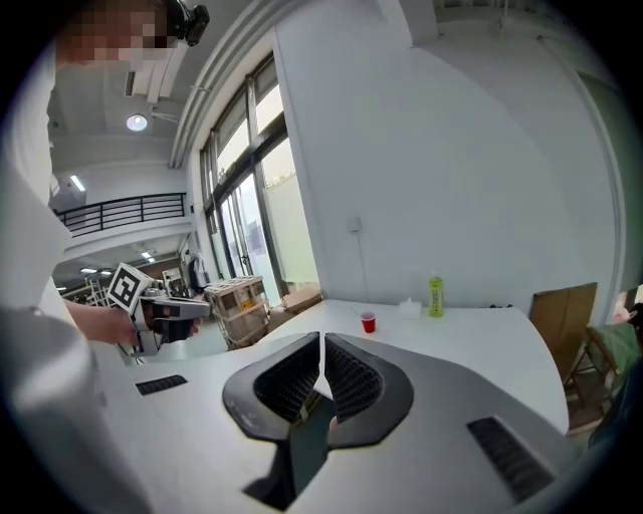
Query: Compare the depth of the surface at [260, 127] and the surface at [332, 253]. Which is farther?
Result: The surface at [260, 127]
Query: Taking depth into account, what's the distance between the red cup at pixel [368, 322] and the surface at [281, 192]?
Result: 1608 mm
Query: Need to know if the red cup at pixel [368, 322] is further from the camera than the surface at [281, 192]. True or false?
Result: False
Query: Pick the nearer of the surface at [455, 295] and the surface at [265, 130].
Result: The surface at [455, 295]
